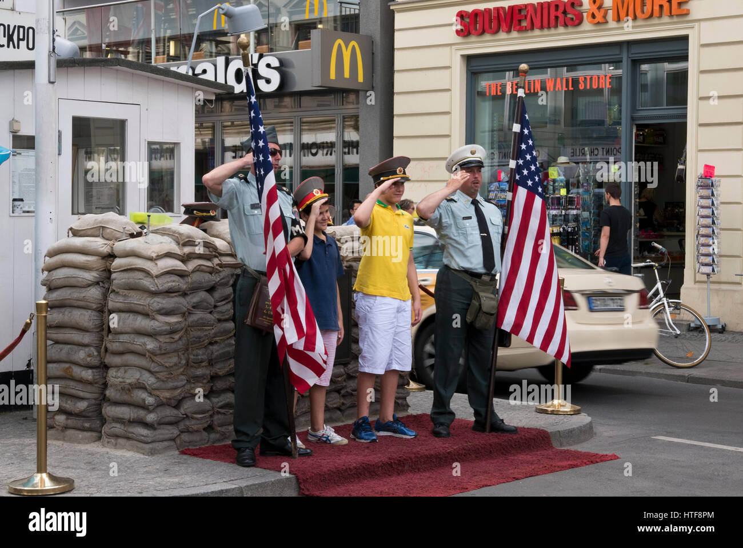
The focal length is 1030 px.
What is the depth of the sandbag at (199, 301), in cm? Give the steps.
Opposite edges: (185, 300), (213, 300)
True span ≈ 19.7 cm
Apparent span = 213 - 185 = 28 px
Depth = focal length * true span / apparent span = 1030 * 19.7 / 28 = 724.7 cm
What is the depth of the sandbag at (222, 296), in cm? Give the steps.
Opposite edges: (211, 296), (232, 288)
True span ≈ 16.6 cm
Apparent span = sqrt((232 - 211)^2 + (296 - 288)^2) = 22 px
Depth = focal length * true span / apparent span = 1030 * 16.6 / 22 = 777.2 cm
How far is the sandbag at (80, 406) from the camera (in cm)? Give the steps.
Opposite edges: (58, 402), (101, 410)
True span ≈ 31.1 cm
Apparent span = sqrt((101 - 58)^2 + (410 - 402)^2) = 44 px
Depth = focal length * true span / apparent span = 1030 * 31.1 / 44 = 728.0 cm
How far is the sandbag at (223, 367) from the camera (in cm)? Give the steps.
Opposite edges: (210, 370), (234, 365)
True span ≈ 17.7 cm
Apparent span = sqrt((234 - 210)^2 + (370 - 365)^2) = 25 px
Depth = focal length * true span / apparent span = 1030 * 17.7 / 25 = 729.2 cm
